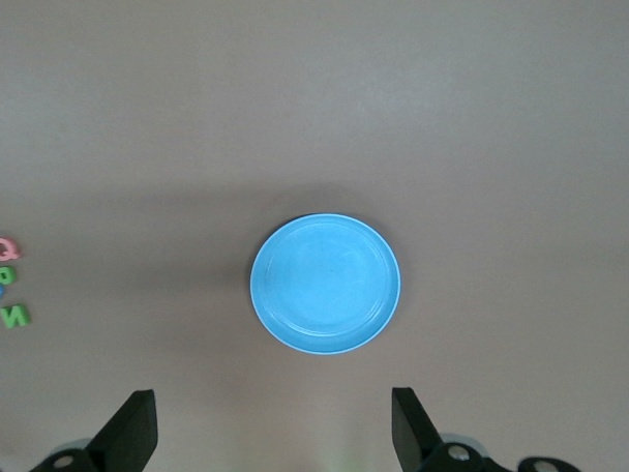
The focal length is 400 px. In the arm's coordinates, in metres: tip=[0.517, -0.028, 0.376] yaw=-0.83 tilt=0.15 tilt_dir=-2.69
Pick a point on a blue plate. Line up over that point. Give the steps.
Blue plate: pixel (326, 279)
Spot straight below the gripper: (300, 224)
Error right in the picture ≈ 0.033 m
Error up in the picture ≈ -0.078 m
Picture right, in the arm's axes = (cos(yaw), sin(yaw)) = (cos(-0.83), sin(-0.83)) = (0.675, -0.738)
Picture up, in the arm's axes = (-sin(yaw), cos(yaw)) = (0.738, 0.675)
Move = error right × picture right + error up × picture up = 0.033 × (0.675, -0.738) + (-0.078) × (0.738, 0.675) = (-0.035, -0.077) m
Goal = tip + move = (0.517, -0.028) + (-0.035, -0.077) = (0.482, -0.105) m
Distance to move = √((-0.035)² + (-0.077)²) = 0.085 m
Already lined up (within 0.02 m)? 0.085 ≥ 0.02, so no
